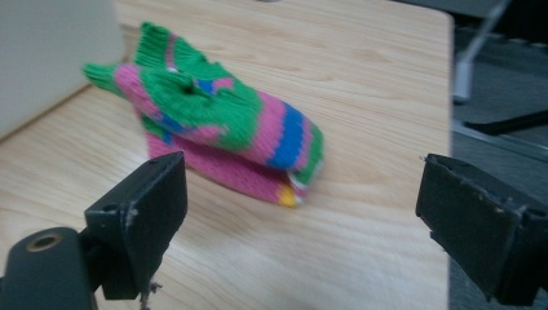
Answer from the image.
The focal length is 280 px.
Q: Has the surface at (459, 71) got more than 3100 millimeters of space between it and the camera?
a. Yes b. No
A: b. No
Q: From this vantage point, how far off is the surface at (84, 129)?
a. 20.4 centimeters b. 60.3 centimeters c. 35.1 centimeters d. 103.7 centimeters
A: a. 20.4 centimeters
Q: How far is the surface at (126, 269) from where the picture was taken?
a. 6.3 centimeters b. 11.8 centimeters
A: a. 6.3 centimeters
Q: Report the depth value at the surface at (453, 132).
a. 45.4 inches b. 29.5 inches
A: a. 45.4 inches
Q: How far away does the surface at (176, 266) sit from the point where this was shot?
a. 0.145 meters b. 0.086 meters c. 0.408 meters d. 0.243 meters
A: a. 0.145 meters
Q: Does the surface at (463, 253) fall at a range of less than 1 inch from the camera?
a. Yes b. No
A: b. No
